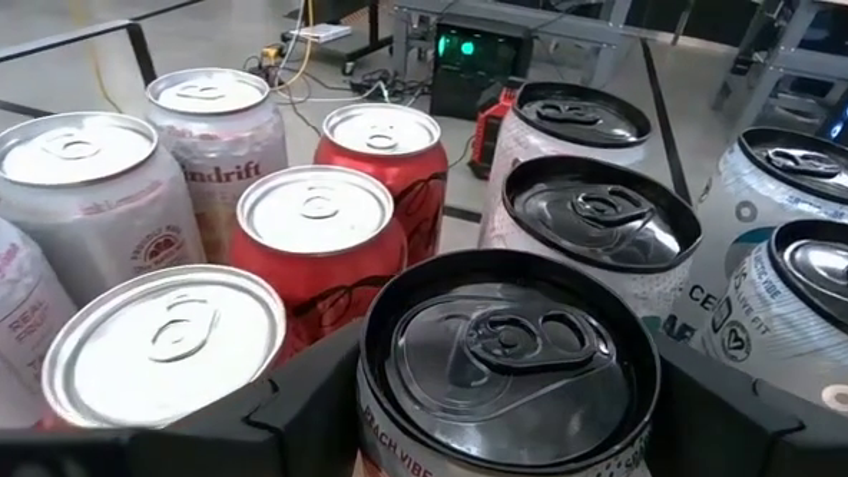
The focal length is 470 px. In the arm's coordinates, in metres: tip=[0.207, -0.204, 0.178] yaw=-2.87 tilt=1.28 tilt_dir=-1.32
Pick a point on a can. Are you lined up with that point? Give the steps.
Can: at (509, 376)
Where the gripper would land if it went straight down: (497, 338)
Gap right in the picture ≈ -0.001 m
Gap up in the picture ≈ -0.021 m
Picture right, in the arm's axes = (cos(yaw), sin(yaw)) = (cos(-2.87), sin(-2.87)) = (-0.963, -0.268)
Picture up, in the arm's axes = (-sin(yaw), cos(yaw)) = (0.268, -0.963)
Move = gap right × picture right + gap up × picture up = -0.001 × (-0.963, -0.268) + (-0.021) × (0.268, -0.963) = (-0.005, 0.020) m
Goal = tip + move = (0.207, -0.204) + (-0.005, 0.020) = (0.202, -0.184) m
Length of the move = √((-0.005)² + 0.020²) = 0.021 m
Lined up (within 0.02 m)? 0.021 ≥ 0.02, so no
